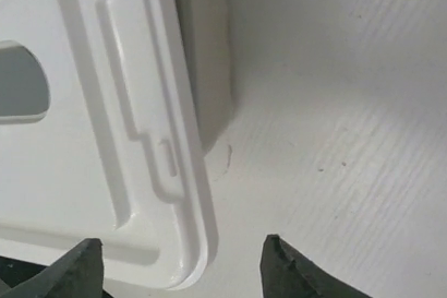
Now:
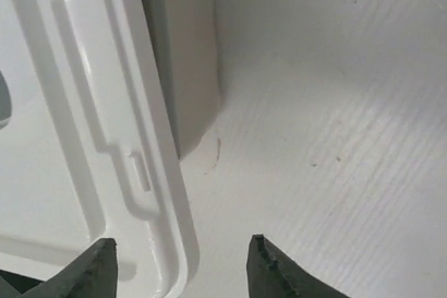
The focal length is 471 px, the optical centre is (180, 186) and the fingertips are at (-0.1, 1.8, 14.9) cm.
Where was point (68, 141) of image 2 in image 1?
[101, 131]
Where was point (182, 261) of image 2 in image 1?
[203, 245]
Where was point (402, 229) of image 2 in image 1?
[405, 231]
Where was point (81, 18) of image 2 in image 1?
[121, 18]
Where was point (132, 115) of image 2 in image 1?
[164, 105]
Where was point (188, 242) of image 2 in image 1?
[209, 227]
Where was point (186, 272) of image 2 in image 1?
[206, 256]
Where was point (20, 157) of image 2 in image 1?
[50, 149]
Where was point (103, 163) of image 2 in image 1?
[134, 150]
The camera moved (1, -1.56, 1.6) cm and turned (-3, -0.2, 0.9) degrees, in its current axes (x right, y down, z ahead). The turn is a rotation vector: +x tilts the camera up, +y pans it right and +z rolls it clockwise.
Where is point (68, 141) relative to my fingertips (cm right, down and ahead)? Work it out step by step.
In image 1: (101, 131)
Lens distortion: small
Corrected for the turn = (101, 131) rotated by (3, 0.2, -0.9) degrees = (101, 107)
Parallax in y = 107 − 141 = -34 px
Pixels from centre = 107 − 186 = -79 px
Depth = (focal length × move down − pixels from centre × move ahead) / parallax = (471 × (-1.56) − (-79) × 1.6) / (-34) = (-734.76 − (-126.4)) / (-34) = -608.36 / (-34) = 17.9 cm
Right of the camera = (x − centre x) × depth / focal length = (68 − 180) × 17.9 / 471 = -4.3 cm
Down from the camera = (y − centre y) × depth / focal length = (141 − 186) × 17.9 / 471 = -1.7 cm
From the fingertips = (right, down, depth) − fingertips = (-4.3, -1.7, 17.9) − (-0.1, 1.8, 14.9) = (-4.2, -3.5, 3.0) cm
If I closed now, would that point be between the fingertips? no
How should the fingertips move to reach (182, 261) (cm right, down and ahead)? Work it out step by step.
In image 1: (203, 245)
Lens distortion: small
Corrected for the turn = (203, 245) rotated by (3, 0.2, -0.9) degrees = (205, 220)
Parallax in y = 220 − 261 = -41 px
Pixels from centre = 220 − 186 = 34 px
Depth = (focal length × move down − pixels from centre × move ahead) / parallax = (471 × (-1.56) − 34 × 1.6) / (-41) = (-734.76 − 54.4) / (-41) = -789.16 / (-41) = 19.2 cm
Right of the camera = (x − centre x) × depth / focal length = (182 − 180) × 19.2 / 471 = 0.1 cm
Down from the camera = (y − centre y) × depth / focal length = (261 − 186) × 19.2 / 471 = 3.1 cm
From the fingertips = (right, down, depth) − fingertips = (0.1, 3.1, 19.2) − (-0.1, 1.8, 14.9) = (0.2, 1.3, 4.3) cm
If I closed now, would that point be between the fingertips? no
